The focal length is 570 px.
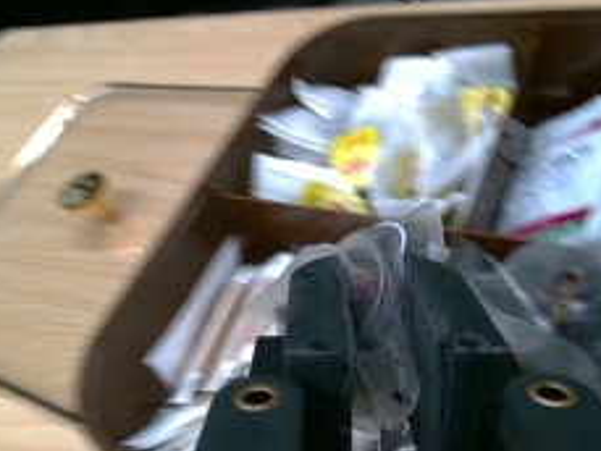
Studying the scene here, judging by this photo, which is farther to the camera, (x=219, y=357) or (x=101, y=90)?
(x=101, y=90)

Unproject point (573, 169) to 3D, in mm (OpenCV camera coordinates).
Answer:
(114, -23, 235)

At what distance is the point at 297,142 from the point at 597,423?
0.813 feet

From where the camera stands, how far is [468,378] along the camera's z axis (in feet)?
0.24

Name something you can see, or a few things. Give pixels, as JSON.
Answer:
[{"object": "clear packet", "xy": [373, 292]}]

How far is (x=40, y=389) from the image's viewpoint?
12.35 inches

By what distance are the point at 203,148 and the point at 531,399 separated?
0.36 meters

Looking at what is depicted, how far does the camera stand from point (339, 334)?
0.257 ft

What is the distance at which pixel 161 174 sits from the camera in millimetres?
401

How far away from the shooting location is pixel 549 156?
25.3 centimetres

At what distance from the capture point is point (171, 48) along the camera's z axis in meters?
0.51

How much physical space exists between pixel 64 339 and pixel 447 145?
23.9 centimetres

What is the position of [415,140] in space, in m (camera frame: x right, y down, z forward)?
(0.053, -0.038, 0.260)

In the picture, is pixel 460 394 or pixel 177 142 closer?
pixel 460 394

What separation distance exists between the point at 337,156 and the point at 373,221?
5.6cm

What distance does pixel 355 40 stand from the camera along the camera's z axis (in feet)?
1.07

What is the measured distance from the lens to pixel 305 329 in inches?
3.17

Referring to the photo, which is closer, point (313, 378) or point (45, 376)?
point (313, 378)
